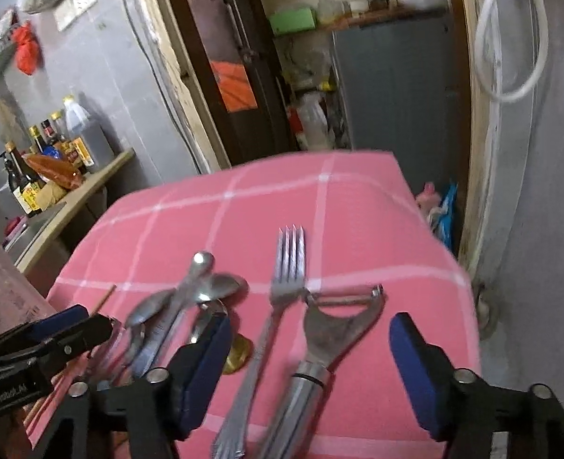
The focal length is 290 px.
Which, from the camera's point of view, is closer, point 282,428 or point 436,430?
point 436,430

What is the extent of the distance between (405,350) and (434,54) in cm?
100.0

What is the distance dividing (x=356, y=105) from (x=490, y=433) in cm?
100.3

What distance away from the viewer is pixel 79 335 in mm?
136

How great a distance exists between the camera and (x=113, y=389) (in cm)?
6.8

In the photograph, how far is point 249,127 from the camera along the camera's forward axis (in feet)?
4.795

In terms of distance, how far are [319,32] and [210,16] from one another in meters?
0.716

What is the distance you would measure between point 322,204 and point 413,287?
105mm

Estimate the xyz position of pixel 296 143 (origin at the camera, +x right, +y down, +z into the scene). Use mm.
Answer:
(74, -479, 1578)

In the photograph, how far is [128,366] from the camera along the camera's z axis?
0.192m

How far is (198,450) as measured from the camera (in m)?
0.121

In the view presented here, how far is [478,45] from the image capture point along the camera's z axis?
0.328m

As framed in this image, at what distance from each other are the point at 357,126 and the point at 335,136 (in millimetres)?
648

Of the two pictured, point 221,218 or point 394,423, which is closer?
point 394,423

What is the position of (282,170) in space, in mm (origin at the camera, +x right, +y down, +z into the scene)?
(0, -62, 301)

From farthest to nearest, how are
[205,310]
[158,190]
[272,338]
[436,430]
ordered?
[158,190]
[205,310]
[272,338]
[436,430]

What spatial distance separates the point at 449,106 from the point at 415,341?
1.034 m

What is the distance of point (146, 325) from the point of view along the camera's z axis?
21.3 centimetres

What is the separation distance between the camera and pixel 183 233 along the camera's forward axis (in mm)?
284

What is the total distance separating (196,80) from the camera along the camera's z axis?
25.93 inches

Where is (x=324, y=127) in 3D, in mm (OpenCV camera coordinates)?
(222, -557, 1502)

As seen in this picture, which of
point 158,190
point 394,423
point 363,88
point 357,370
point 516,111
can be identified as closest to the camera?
point 394,423

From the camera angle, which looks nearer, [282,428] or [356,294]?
[282,428]
